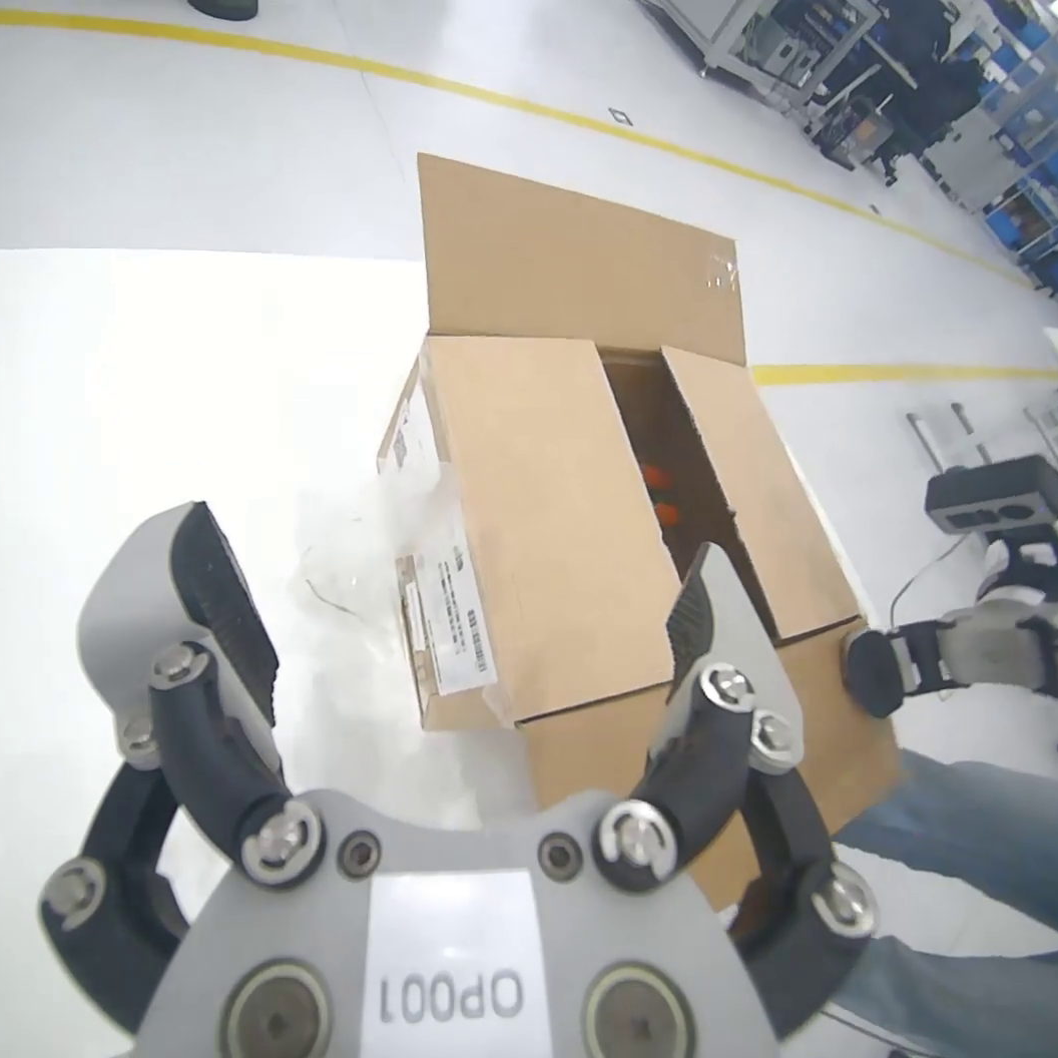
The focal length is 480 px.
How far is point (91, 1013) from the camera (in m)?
0.230
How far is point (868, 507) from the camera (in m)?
1.886
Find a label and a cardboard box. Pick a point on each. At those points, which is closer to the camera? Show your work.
Label: at (455, 971), depth ≈ 5.1 cm
Cardboard box: at (584, 351), depth ≈ 33.0 cm
Depths: 5.1 < 33.0
Closer: label
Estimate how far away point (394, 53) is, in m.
1.855
